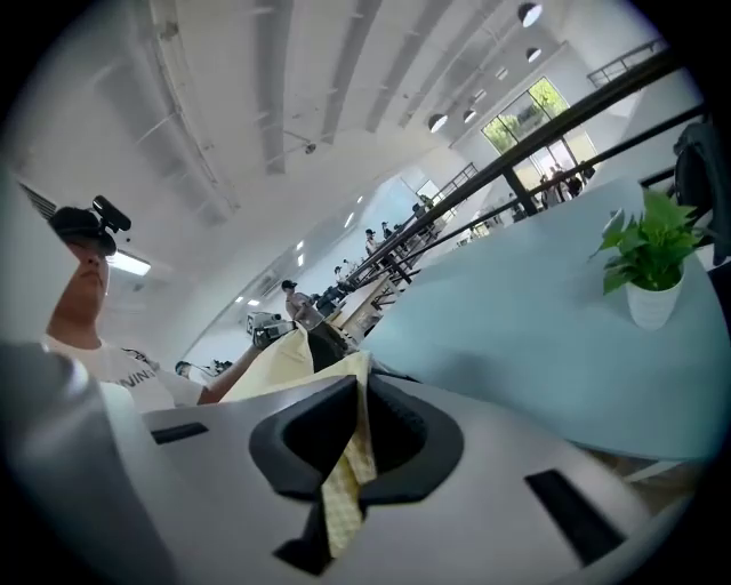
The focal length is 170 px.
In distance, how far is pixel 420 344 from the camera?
565mm

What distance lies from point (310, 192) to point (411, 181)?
12.380ft

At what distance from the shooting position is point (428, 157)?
15.471ft

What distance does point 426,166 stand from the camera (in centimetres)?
471.4

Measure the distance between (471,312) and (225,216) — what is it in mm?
3687

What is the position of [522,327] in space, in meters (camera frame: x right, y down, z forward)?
(0.357, 0.085, 0.303)

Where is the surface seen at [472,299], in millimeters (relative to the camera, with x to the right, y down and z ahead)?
(373, 36, 536)

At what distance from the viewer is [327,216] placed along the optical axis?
3.35 m

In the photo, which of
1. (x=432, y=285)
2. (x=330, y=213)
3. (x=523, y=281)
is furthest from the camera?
(x=330, y=213)

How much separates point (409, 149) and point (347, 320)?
533.6 centimetres

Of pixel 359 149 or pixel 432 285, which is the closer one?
pixel 432 285

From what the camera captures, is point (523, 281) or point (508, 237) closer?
point (523, 281)

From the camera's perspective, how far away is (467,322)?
46.8cm

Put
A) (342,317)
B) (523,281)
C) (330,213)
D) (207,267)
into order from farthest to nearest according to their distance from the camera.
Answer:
(330,213), (207,267), (342,317), (523,281)

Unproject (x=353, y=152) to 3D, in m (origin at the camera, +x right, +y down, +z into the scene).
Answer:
(-0.247, -3.372, 3.601)

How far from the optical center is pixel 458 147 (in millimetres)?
4939

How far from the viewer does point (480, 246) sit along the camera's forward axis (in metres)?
0.81

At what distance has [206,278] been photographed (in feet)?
8.14

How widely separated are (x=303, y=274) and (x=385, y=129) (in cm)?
550.1

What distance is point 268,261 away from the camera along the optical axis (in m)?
2.93

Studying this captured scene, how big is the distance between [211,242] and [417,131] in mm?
6625

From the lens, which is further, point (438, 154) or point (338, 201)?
point (438, 154)

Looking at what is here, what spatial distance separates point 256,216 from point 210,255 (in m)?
1.12
